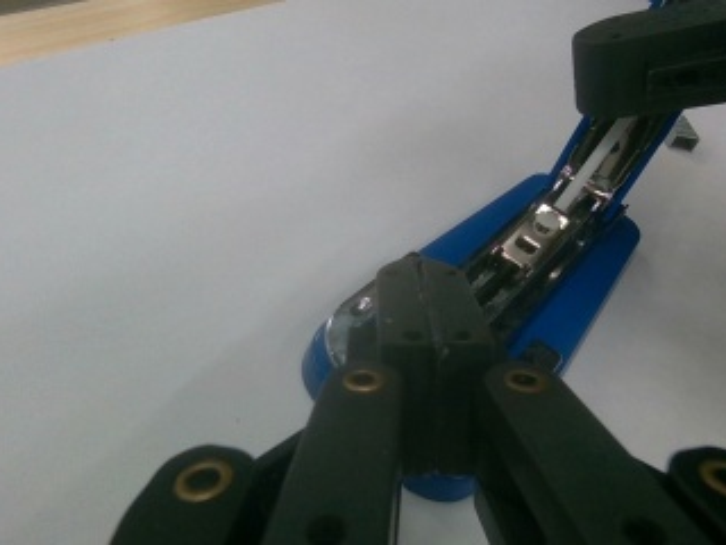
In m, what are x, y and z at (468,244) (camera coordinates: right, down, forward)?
(0.034, -0.009, 0.160)

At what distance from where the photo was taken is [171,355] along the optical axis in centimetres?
13.4

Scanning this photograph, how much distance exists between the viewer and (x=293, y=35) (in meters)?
0.278

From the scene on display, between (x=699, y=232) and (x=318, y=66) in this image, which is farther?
(x=318, y=66)

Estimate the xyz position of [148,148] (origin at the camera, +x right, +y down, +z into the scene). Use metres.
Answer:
(-0.084, -0.048, 0.192)

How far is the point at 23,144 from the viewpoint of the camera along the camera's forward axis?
7.24 inches

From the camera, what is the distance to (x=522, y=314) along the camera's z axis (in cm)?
12.0

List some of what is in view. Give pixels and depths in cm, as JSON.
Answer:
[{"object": "metal magazine", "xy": [554, 214], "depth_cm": 15.0}]

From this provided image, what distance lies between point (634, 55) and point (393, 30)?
203 millimetres

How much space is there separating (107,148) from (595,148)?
17.7 centimetres

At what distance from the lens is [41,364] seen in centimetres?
12.7

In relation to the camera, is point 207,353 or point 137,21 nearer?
point 207,353

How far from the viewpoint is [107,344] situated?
134mm

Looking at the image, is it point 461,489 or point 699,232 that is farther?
point 699,232

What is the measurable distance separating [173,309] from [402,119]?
0.472ft

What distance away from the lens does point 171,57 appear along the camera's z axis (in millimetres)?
242

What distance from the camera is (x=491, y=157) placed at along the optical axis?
0.728 feet

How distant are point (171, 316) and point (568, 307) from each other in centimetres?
11.8
